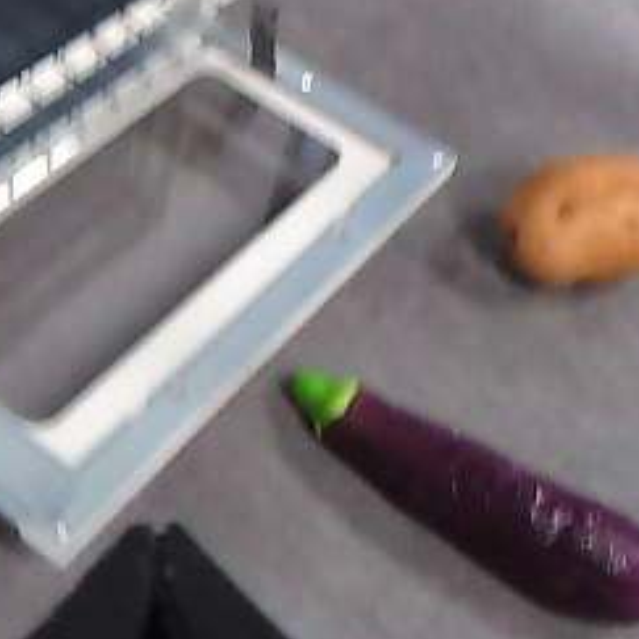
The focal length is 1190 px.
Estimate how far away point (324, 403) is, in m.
0.511
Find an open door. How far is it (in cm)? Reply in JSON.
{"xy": [151, 282], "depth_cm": 55.6}
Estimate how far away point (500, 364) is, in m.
0.564
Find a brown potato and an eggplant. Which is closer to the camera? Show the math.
Brown potato: pixel (598, 219), depth: about 56.0 cm
Eggplant: pixel (493, 498), depth: about 47.9 cm
Comparison: 47.9 < 56.0
Closer: eggplant
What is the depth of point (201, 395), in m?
0.463
